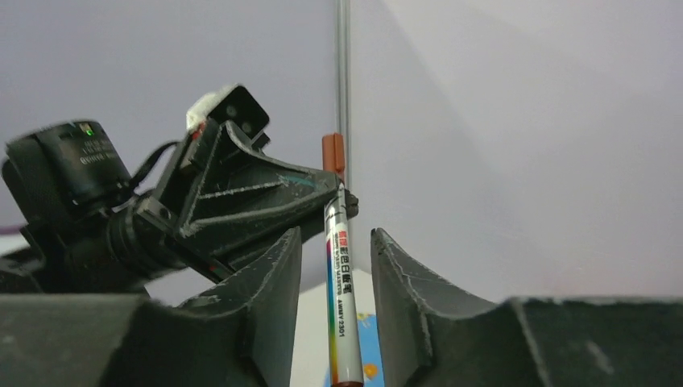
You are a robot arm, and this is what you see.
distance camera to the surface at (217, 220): 6.6 in.
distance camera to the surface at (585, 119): 23.0 in.
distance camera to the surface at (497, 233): 29.1 in.
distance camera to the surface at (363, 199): 39.6 in.
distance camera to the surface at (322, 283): 41.5 in.
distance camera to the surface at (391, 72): 32.8 in.
